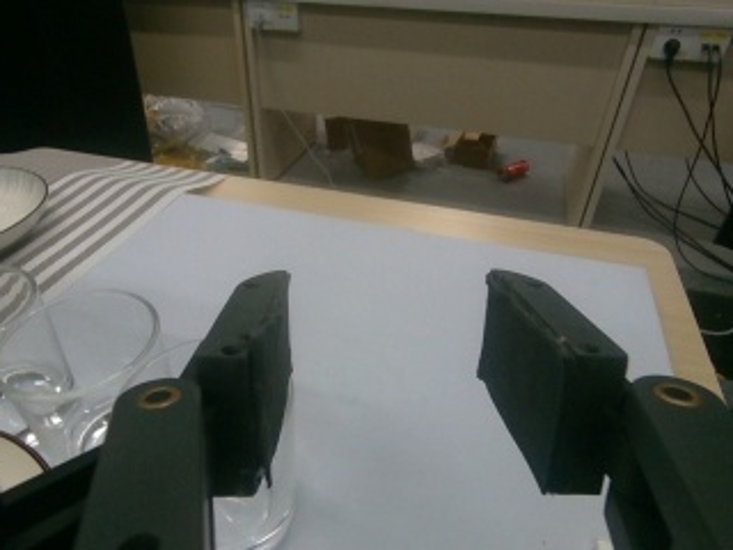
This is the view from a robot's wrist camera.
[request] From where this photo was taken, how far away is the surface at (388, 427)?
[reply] ~29 cm.
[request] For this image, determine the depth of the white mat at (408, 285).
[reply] ~41 cm.
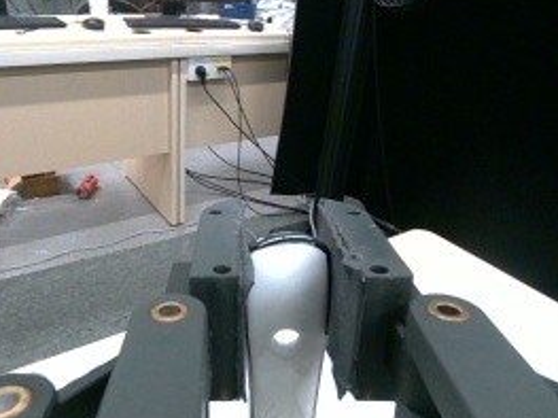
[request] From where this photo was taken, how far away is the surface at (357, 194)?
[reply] ~173 cm.
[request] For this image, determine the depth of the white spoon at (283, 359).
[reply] ~8 cm.
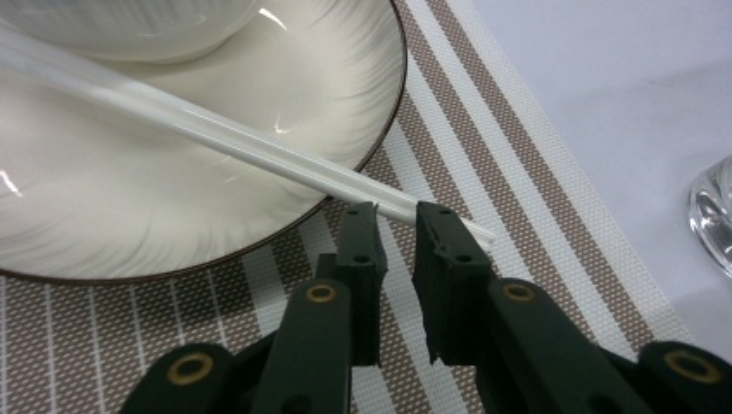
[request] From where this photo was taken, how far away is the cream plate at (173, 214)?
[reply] ~13 cm.
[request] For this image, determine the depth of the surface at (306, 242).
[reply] ~14 cm.
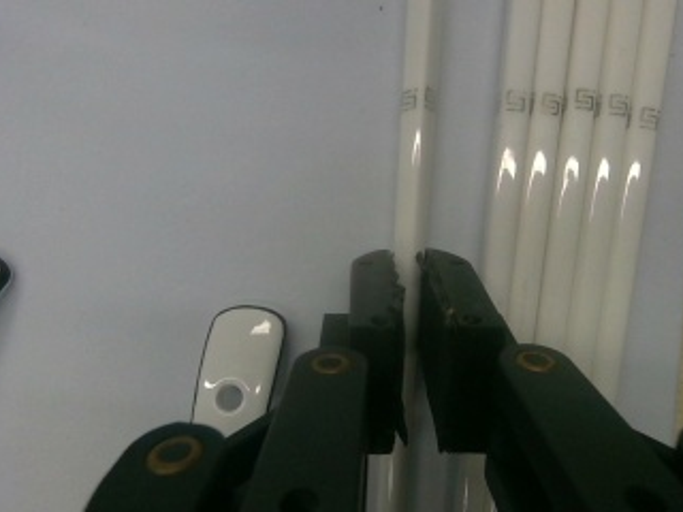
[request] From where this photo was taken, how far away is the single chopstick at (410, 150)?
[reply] ~11 cm.
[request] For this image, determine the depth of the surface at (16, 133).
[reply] ~12 cm.
